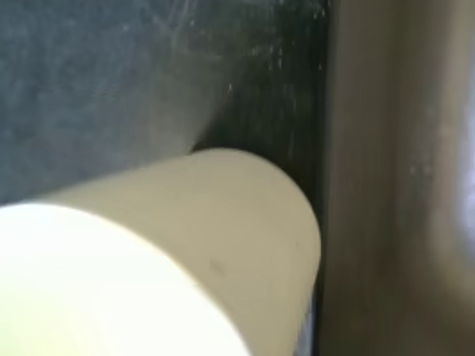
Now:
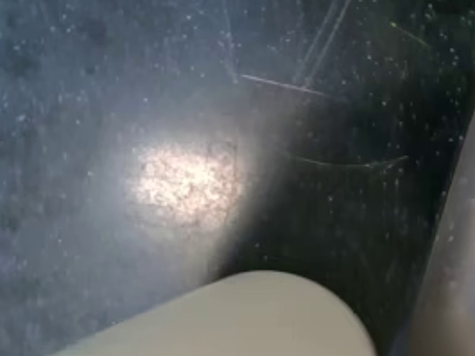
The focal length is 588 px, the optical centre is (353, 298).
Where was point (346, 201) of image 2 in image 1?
[241, 88]
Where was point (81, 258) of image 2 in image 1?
[46, 174]
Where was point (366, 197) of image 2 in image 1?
[256, 82]
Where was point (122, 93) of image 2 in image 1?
[52, 21]
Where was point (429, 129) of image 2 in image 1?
[293, 11]
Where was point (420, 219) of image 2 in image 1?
[303, 95]
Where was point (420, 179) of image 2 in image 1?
[295, 58]
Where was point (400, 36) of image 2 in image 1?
out of view
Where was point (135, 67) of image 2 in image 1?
out of view
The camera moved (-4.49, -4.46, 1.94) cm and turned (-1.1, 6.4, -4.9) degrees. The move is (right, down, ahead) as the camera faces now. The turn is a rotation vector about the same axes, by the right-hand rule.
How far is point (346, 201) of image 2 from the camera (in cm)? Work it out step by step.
Same point in image 1: (241, 88)
Lens distortion: small
With the camera's turn undone = (241, 88) rotated by (1.1, -6.4, 4.9) degrees = (190, 57)
Parallax in x = 190 − 346 = -156 px
Pixels from centre = 190 − 353 = -163 px
Depth = (focal length × move right − pixels from centre × move ahead) ÷ parallax = (588 × (-4.49) − (-163) × 1.94) ÷ (-156) = (-2640.12 − (-316.22)) ÷ (-156) = -2323.9 ÷ (-156) = 14.9 cm
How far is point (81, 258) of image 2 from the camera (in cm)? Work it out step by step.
Same point in image 1: (46, 174)
Lens distortion: small
With the camera's turn undone = (46, 174) rotated by (1.1, -6.4, 4.9) degrees = (-31, 123)
Parallax in y = 123 − 258 = -135 px
Pixels from centre = 123 − 298 = -175 px
Depth = (focal length × move down − pixels from centre × move ahead) ÷ parallax = (588 × (-4.46) − (-175) × 1.94) ÷ (-135) = (-2622.48 − (-339.5)) ÷ (-135) = -2282.98 ÷ (-135) = 16.9 cm
